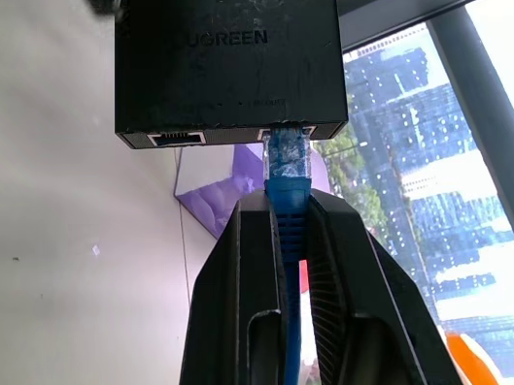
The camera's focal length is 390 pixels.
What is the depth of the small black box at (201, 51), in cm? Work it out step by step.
Actual span: about 6.0 cm
Opposite edges: (116, 56), (340, 45)
Span in pixels = sqrt((340 - 116)^2 + (56 - 45)^2) = 224 px
Distance = focal length * actual span / span in pixels = 390 * 6.0 / 224 = 10.4 cm
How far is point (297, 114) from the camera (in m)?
0.10
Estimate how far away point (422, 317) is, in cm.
6.3
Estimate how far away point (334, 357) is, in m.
0.07
